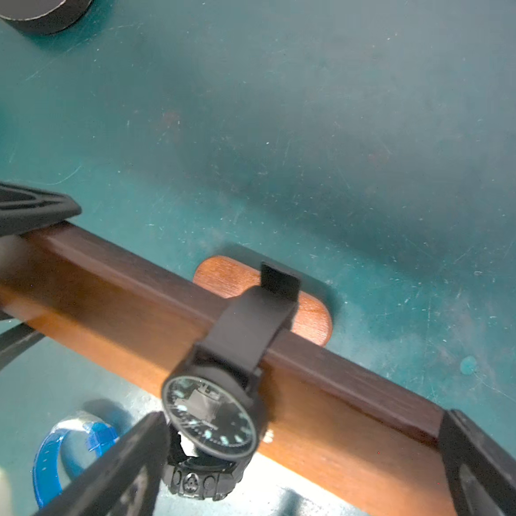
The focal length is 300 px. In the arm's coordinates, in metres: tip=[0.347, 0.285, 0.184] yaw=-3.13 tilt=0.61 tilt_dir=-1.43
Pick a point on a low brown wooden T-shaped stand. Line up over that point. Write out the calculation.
Low brown wooden T-shaped stand: at (354, 428)
Going straight down, the gripper lands at: (304, 417)
Gap right in the image ≈ 0.018 m
Gap up in the image ≈ -0.002 m
Image right, in the arm's axes = (cos(yaw), sin(yaw)) = (cos(-3.13), sin(-3.13)) = (-1.000, -0.012)
Image up, in the arm's axes = (-sin(yaw), cos(yaw)) = (0.012, -1.000)
Move = gap right × image right + gap up × image up = 0.018 × (-1.000, -0.012) + (-0.002) × (0.012, -1.000) = (-0.018, 0.002) m
Target = tip + move = (0.347, 0.285) + (-0.018, 0.002) = (0.329, 0.287) m
Distance to move = √((-0.018)² + 0.002²) = 0.018 m
Already lined up (within 0.02 m)? 0.018 < 0.02, so yes
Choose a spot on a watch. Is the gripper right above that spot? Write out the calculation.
Watch: at (215, 407)
Going straight down, the gripper lands at: (304, 417)
Gap right in the image ≈ -0.031 m
Gap up in the image ≈ 0.004 m
Image right, in the arm's axes = (cos(yaw), sin(yaw)) = (cos(-3.13), sin(-3.13)) = (-1.000, -0.012)
Image up, in the arm's axes = (-sin(yaw), cos(yaw)) = (0.012, -1.000)
Move = gap right × image right + gap up × image up = -0.031 × (-1.000, -0.012) + 0.004 × (0.012, -1.000) = (0.031, -0.004) m
Target = tip + move = (0.347, 0.285) + (0.031, -0.004) = (0.378, 0.281) m
Distance to move = √(0.031² + (-0.004)²) = 0.031 m
Lined up (within 0.02 m)? 0.031 ≥ 0.02, so no
